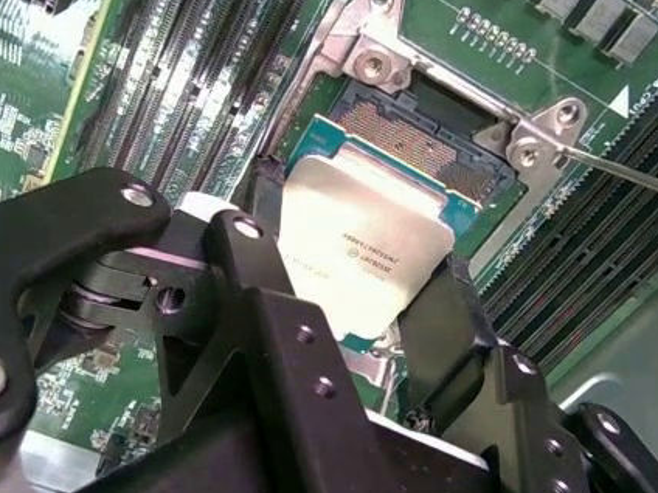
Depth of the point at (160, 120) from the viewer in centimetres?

Maybe 15.5 cm.

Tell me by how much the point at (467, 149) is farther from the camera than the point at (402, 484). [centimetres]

The point at (467, 149) is farther by 8.0 cm.

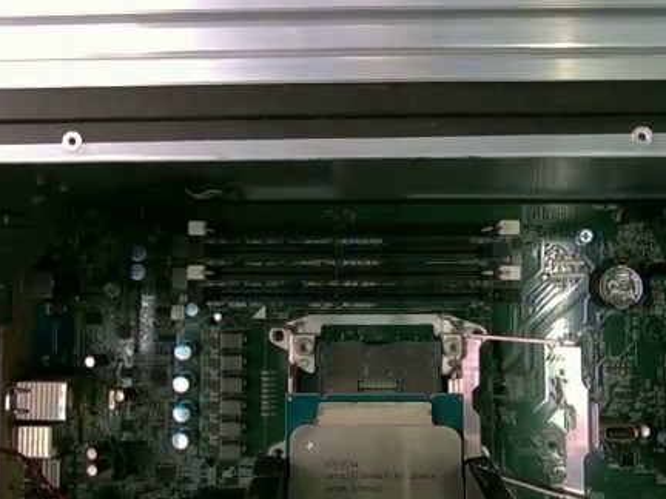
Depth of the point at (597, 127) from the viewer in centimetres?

Maybe 14.5 cm.

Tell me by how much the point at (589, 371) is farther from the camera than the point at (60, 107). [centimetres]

The point at (589, 371) is farther by 13.8 cm.

